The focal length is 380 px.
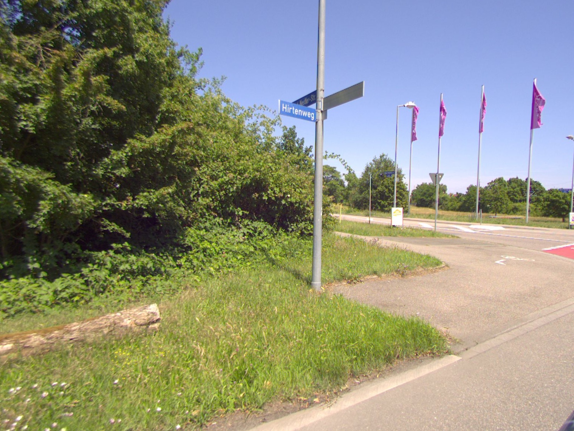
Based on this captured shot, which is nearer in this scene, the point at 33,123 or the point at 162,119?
the point at 33,123

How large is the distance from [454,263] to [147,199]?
6.98 metres

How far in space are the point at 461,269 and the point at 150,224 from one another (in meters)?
8.73

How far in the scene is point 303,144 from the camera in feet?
91.7

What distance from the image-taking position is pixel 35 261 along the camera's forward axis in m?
6.58

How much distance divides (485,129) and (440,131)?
4.20m

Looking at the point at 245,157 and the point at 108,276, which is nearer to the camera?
the point at 108,276

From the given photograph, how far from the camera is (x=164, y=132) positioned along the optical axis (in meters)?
7.22

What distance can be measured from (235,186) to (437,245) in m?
7.58

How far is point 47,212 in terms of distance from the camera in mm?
5554

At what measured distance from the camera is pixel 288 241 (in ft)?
30.8

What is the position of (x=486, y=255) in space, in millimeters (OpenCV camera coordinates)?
(5821, 1120, 10816)

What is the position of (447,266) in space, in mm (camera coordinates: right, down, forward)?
(3707, 1121, 8544)

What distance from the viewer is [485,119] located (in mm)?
33064

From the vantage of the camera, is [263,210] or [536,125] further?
[536,125]

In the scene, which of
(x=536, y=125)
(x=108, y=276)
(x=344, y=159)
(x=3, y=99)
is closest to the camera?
(x=3, y=99)

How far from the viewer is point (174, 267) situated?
8.05 meters

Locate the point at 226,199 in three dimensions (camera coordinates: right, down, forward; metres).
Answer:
(-1.80, -0.46, 11.28)

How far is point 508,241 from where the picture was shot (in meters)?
16.2

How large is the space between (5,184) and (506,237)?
63.9ft

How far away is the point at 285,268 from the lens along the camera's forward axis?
7.53 metres

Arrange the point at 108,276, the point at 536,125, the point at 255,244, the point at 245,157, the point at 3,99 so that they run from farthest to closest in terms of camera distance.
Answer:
the point at 536,125, the point at 245,157, the point at 255,244, the point at 108,276, the point at 3,99

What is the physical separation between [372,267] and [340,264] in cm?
106
